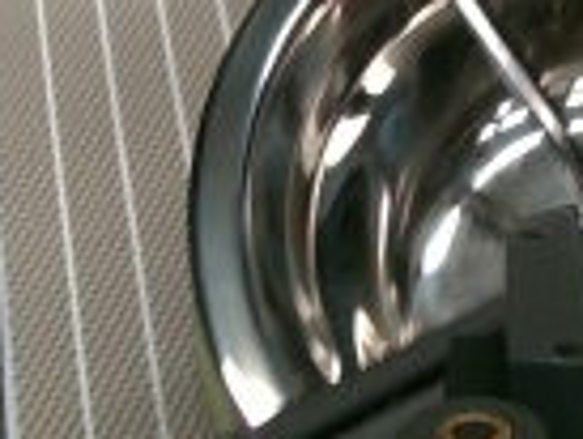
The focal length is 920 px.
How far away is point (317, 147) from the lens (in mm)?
151

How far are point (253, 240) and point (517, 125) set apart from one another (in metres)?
0.065

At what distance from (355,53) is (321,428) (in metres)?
0.077

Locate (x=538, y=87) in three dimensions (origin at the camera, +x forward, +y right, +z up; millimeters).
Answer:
(153, 42, 23)

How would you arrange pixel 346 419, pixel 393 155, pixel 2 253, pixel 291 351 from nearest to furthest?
pixel 346 419, pixel 291 351, pixel 393 155, pixel 2 253

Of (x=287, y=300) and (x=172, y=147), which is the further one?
(x=172, y=147)

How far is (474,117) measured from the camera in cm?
16.9

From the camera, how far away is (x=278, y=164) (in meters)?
0.142

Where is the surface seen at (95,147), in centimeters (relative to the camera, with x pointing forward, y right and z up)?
(20.3, -3.8, 1.5)

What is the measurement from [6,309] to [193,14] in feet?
0.240

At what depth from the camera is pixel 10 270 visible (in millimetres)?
195

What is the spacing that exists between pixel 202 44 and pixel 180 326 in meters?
0.064

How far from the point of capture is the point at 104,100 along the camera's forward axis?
20.8 centimetres

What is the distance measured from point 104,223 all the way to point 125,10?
0.169 ft

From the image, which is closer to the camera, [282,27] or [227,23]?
[282,27]

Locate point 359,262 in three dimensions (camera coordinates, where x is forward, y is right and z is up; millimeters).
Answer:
(158, 12, -7)

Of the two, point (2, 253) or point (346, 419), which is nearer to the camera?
point (346, 419)

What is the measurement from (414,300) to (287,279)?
37 millimetres

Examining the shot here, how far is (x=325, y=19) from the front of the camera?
148 mm

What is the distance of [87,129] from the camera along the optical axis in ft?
0.673

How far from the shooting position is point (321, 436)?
94 millimetres

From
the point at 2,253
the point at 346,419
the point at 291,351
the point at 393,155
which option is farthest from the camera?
the point at 2,253

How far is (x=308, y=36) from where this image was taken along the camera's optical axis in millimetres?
146
